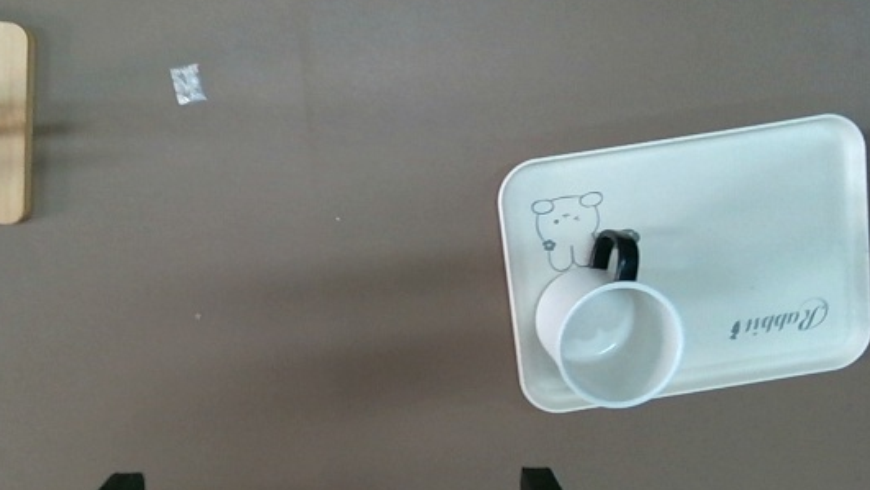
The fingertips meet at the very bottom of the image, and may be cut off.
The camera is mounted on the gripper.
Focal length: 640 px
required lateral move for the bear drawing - right
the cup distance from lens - 544 mm
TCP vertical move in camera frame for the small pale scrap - up
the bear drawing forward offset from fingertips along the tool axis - 372 mm
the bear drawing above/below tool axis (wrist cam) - up: 50 mm
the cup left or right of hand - right
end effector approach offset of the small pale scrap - 360 mm
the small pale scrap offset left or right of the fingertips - left: 145 mm
